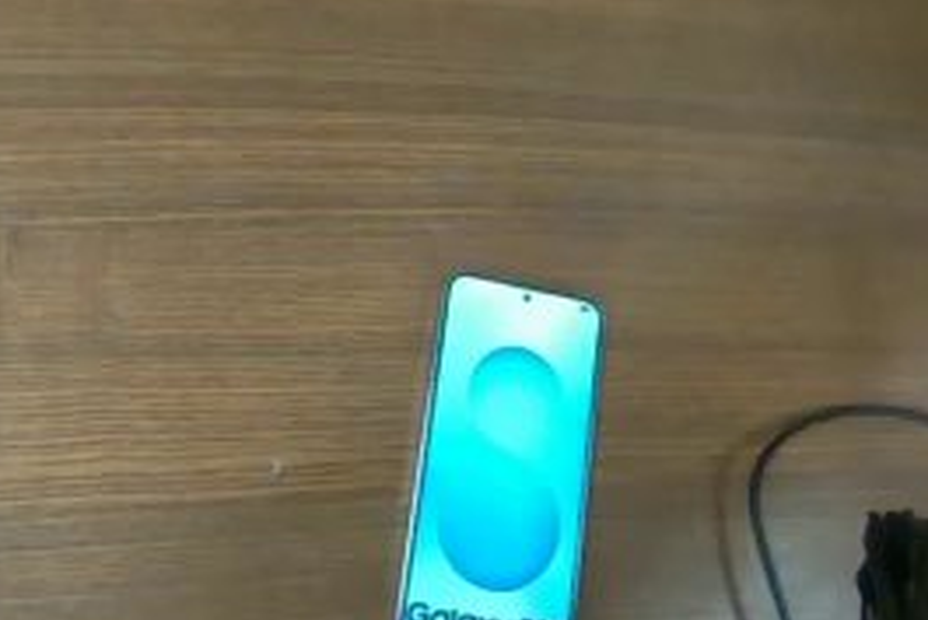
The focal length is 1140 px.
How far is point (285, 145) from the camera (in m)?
0.47
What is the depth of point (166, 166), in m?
0.46
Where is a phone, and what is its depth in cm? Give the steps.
Pixel: (499, 520)
Opposite edges: (421, 461), (587, 482)
Apparent span = √((587 - 421)² + (482 - 461)²) = 167 px
Actual span ≈ 7.0 cm
Distance = focal length × actual span / apparent span = 1140 × 7.0 / 167 = 47.8 cm
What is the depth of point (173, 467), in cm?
42.4
